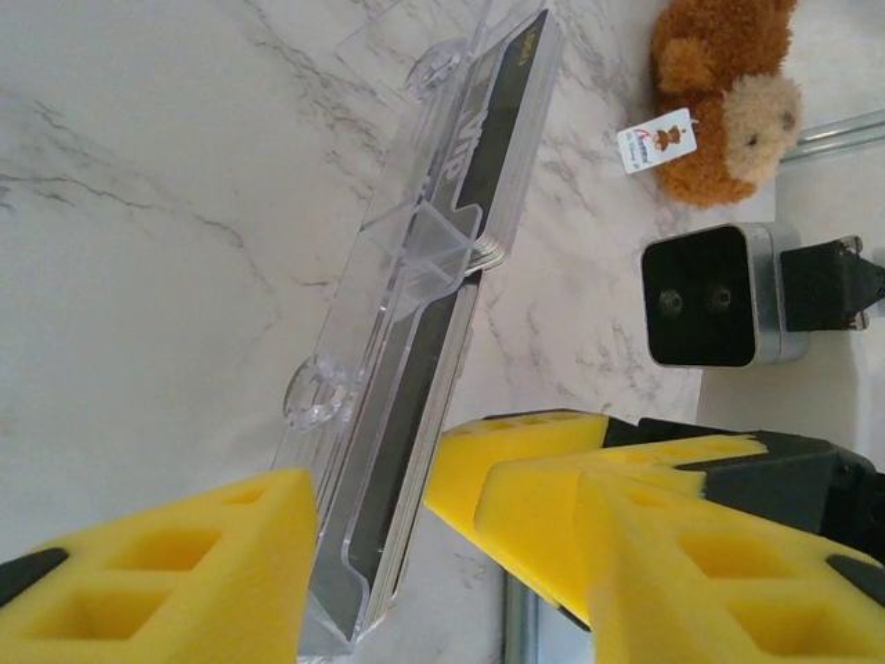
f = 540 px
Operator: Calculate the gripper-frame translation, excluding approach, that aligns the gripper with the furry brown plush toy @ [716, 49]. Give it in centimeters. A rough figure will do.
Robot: Right 20 centimetres; up 6 centimetres
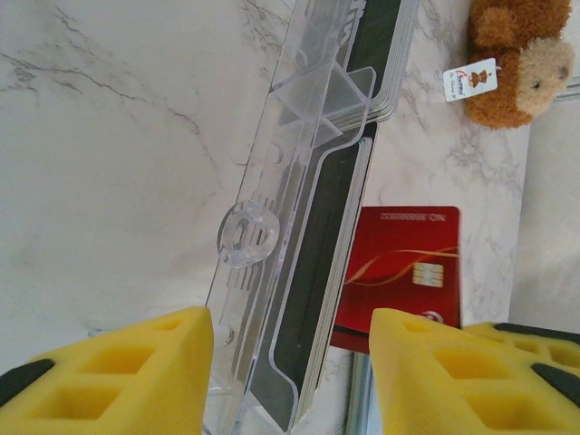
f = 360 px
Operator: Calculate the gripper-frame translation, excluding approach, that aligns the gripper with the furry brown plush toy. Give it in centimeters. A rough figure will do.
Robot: Right 23 centimetres; up 6 centimetres
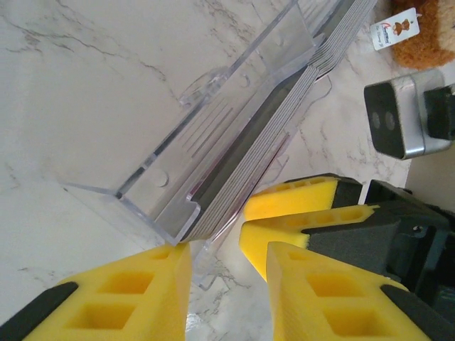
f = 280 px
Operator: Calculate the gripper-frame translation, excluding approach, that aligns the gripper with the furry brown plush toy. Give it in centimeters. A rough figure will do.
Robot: Right 26 centimetres; up 3 centimetres
